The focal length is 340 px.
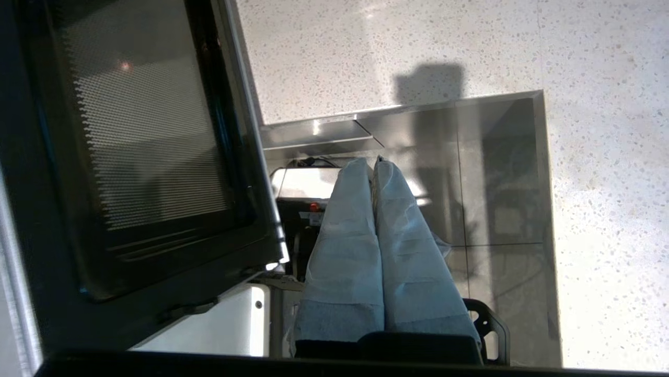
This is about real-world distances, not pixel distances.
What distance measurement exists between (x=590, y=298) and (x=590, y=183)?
0.12 m

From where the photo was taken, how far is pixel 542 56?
33.8 centimetres

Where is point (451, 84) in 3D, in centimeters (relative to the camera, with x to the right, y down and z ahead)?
(12.5, -11.2, 36.3)

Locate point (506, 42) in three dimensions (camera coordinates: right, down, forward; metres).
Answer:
(0.177, -0.149, 0.345)

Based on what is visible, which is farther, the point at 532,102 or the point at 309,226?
the point at 309,226

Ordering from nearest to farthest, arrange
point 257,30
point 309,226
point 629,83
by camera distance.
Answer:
point 629,83 → point 257,30 → point 309,226

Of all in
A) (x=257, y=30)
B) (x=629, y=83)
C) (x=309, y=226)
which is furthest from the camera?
(x=309, y=226)

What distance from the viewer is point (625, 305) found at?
1.106ft

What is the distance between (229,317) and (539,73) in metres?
0.44

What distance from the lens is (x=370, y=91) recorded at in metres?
0.39

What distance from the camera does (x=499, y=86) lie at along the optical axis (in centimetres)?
35.0

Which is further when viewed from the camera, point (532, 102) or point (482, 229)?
point (482, 229)

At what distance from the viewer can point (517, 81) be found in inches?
13.61

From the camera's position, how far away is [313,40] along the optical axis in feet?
1.31

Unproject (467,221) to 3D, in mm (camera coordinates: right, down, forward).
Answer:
(441, 108, 1122)

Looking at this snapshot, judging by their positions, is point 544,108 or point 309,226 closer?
point 544,108

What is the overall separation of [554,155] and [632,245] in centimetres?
11.6

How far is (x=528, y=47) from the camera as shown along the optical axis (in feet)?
1.12

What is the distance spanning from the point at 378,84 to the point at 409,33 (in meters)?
0.06

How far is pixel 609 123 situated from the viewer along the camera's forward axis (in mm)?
331

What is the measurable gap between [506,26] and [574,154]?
5.81 inches

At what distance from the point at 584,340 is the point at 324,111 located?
37.1 centimetres

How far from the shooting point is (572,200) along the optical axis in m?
0.34
